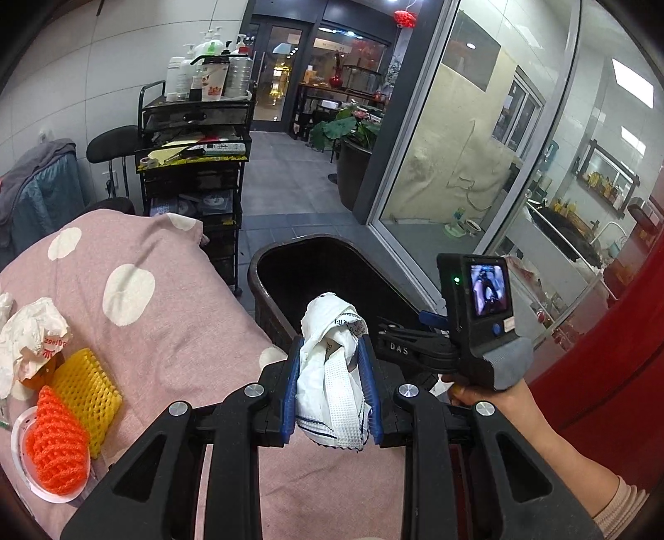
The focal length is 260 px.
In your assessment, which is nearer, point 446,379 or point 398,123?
point 446,379

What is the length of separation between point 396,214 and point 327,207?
0.64 meters

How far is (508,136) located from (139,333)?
2.73m

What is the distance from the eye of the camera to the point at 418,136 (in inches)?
53.19

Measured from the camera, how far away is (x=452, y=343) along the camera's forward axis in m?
0.19

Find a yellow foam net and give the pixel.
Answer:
[89,386]

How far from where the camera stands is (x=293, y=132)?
369.8 centimetres

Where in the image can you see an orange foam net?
[56, 445]

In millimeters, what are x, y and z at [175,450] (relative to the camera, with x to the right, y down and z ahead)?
(-42, 45, 46)

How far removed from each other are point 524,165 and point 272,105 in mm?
4003

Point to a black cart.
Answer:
[195, 166]

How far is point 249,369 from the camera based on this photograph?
19.0cm

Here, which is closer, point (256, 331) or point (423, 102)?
point (256, 331)

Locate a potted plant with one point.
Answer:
(353, 137)

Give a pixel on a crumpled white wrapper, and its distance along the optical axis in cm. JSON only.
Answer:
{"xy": [332, 366], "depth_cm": 10.3}

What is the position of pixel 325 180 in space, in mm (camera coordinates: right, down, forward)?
(-82, -1040, 2581)

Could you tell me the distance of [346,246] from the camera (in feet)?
1.51

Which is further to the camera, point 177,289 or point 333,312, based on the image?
point 177,289

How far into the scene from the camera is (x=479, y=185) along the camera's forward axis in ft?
6.38

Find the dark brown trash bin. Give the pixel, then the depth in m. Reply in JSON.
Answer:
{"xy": [266, 266], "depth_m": 0.397}

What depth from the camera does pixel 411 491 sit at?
0.04m

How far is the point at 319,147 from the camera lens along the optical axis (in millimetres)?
1960

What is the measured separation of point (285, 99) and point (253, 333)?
4363mm
